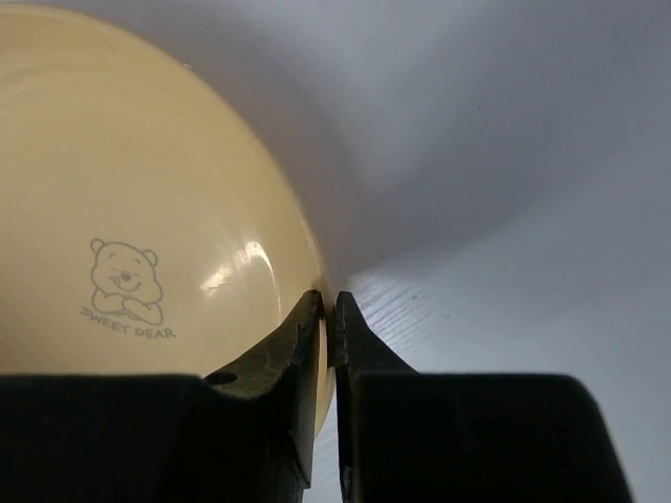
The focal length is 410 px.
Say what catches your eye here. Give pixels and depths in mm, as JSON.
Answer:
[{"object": "yellow plate", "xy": [125, 210], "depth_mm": 158}]

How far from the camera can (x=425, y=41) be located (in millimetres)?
131

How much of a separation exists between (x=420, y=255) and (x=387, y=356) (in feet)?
0.240

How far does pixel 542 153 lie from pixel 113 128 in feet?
0.498

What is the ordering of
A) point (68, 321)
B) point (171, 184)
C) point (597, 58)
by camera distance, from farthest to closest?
point (68, 321)
point (171, 184)
point (597, 58)

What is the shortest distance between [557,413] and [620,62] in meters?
0.139

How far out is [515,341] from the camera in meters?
0.164

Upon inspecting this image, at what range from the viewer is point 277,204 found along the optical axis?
151 mm

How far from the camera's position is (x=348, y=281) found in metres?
0.161

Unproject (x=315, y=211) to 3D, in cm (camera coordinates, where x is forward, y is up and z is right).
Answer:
(15.1, 1.4, -1.1)

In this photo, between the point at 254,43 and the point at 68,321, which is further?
the point at 68,321

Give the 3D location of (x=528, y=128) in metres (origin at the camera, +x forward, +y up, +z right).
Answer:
(0.137, 0.041, 0.062)

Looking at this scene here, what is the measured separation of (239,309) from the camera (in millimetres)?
168

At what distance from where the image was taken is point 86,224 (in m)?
0.162

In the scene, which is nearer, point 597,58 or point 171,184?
point 597,58

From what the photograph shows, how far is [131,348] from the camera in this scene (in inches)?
7.16

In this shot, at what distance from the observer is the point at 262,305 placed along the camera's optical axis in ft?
0.544
